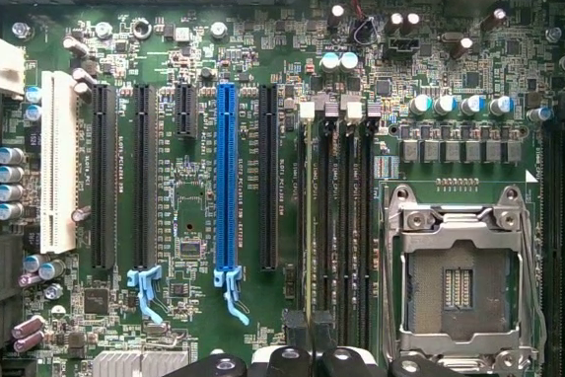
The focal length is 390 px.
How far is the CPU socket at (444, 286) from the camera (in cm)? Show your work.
True size ≈ 7.7 cm
Endpoints: (383, 286), (533, 286)
Size in pixels = 533 − 383 = 150 px
Depth = focal length × true size / size in pixels = 390 × 7.7 / 150 = 20.0 cm
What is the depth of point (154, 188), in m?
0.19
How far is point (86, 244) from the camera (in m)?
0.20
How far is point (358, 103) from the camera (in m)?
0.18
